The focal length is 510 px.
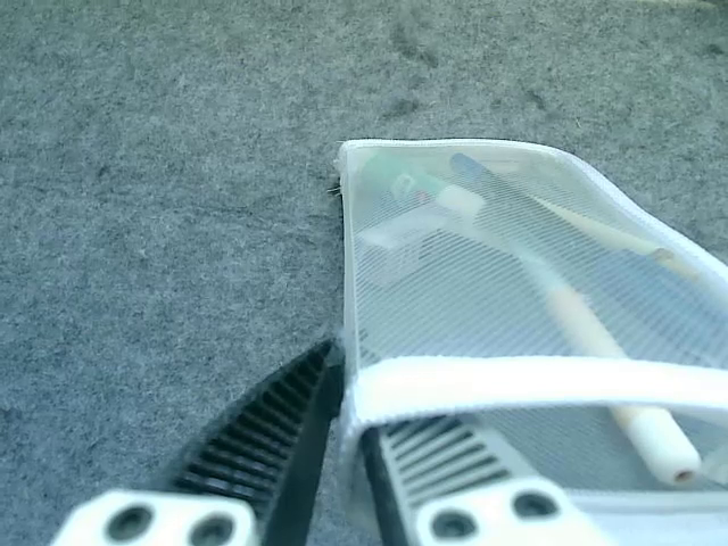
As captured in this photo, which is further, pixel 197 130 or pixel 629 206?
pixel 197 130

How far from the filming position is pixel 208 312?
269 mm

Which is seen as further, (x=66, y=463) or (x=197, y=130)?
(x=197, y=130)

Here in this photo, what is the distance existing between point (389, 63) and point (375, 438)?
25.2 cm

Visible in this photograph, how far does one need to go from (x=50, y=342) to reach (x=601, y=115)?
1.039 feet

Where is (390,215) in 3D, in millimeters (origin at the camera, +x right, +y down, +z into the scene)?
(13, -26, 240)

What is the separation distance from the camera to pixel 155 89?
1.000 feet

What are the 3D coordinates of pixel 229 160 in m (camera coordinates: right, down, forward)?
(-0.074, -0.062, 0.289)

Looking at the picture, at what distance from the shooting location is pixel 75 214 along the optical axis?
28.9 centimetres

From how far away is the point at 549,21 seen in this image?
29.6 centimetres

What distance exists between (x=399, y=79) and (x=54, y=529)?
0.293 metres

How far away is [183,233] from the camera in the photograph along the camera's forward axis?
281 millimetres

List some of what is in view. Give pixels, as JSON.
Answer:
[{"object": "pale pen", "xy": [592, 341]}]

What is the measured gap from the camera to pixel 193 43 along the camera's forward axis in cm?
31.1

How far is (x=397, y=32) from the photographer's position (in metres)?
0.302

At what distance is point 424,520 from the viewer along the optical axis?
0.232 feet

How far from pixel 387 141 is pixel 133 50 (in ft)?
0.546

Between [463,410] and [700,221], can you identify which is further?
[700,221]
